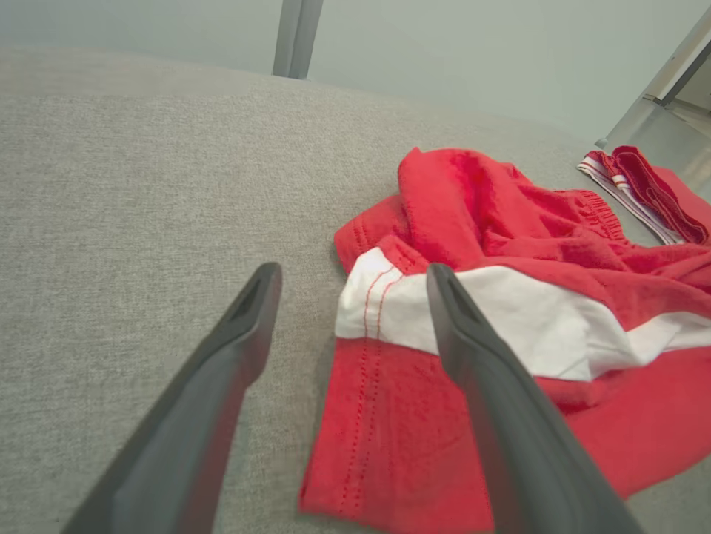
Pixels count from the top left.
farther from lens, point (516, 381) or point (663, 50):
Point (663, 50).
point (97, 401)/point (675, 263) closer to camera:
Point (97, 401).
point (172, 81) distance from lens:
28.6 cm.
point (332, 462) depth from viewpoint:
13.3 cm.
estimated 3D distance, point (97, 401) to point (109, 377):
0.9 cm.
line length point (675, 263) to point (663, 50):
109.6 cm.
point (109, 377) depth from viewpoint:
13.2 cm.
